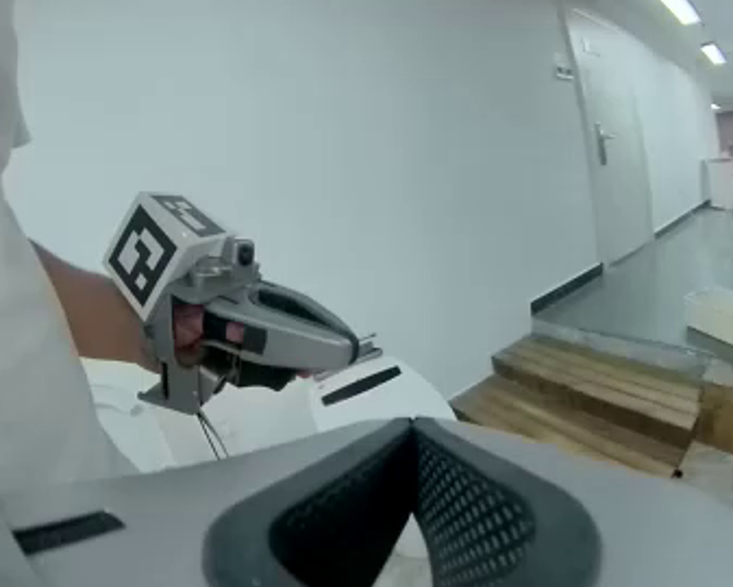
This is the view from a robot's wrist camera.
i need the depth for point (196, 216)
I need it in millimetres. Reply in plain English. The z-distance from the camera to point (196, 216) is 243 mm.
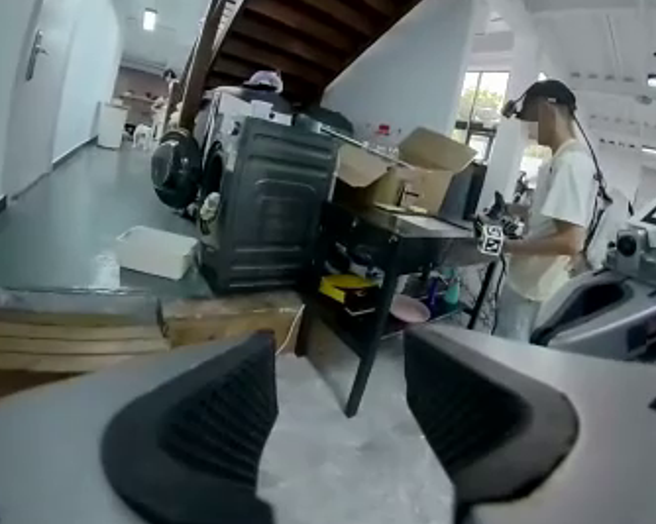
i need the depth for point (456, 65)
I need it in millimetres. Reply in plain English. The z-distance from the camera to point (456, 65) is 1712 mm.
